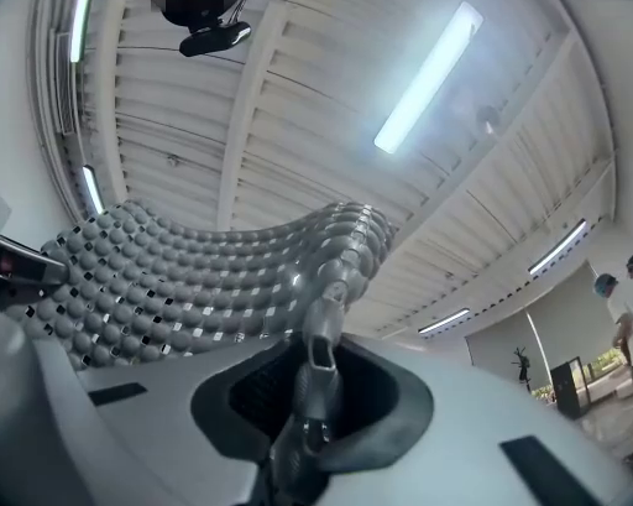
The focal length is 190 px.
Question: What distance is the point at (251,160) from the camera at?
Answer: 60.6 in

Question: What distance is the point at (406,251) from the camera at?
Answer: 87.5 in

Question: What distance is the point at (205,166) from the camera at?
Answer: 62.6 in

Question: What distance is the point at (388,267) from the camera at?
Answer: 97.9 in

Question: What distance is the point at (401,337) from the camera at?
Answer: 172.7 in

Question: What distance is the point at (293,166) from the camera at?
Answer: 61.6 in

